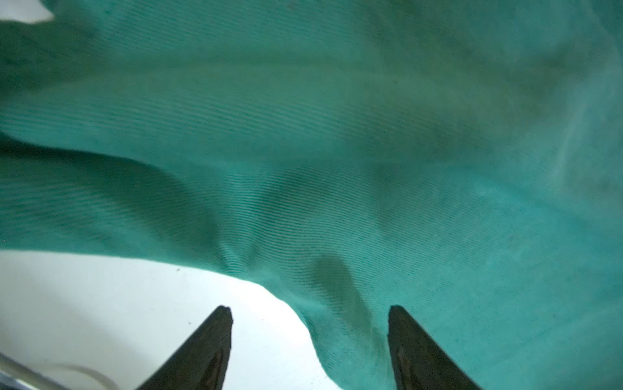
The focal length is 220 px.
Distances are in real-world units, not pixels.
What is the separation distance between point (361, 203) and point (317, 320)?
0.072 metres

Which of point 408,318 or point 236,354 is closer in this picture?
point 408,318

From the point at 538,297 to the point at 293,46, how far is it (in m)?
0.208

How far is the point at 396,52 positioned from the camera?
91mm

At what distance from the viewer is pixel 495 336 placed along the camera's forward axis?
0.516ft

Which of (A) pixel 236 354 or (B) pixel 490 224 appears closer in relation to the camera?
(B) pixel 490 224

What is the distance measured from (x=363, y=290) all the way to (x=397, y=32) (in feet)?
0.413

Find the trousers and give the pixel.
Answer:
(336, 152)

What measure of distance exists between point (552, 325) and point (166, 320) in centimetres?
26.4

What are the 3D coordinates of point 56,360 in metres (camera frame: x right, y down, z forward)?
(-0.158, 0.097, 0.135)

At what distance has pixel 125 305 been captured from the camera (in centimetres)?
12.7

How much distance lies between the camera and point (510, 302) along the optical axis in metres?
0.146

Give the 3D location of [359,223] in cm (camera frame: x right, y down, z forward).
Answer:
(2.6, 1.5, 11.8)

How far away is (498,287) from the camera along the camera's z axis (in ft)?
0.461

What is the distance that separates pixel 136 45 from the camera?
0.082 m

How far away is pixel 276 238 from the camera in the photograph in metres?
0.110

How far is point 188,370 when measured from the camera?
0.205ft

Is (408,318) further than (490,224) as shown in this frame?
No
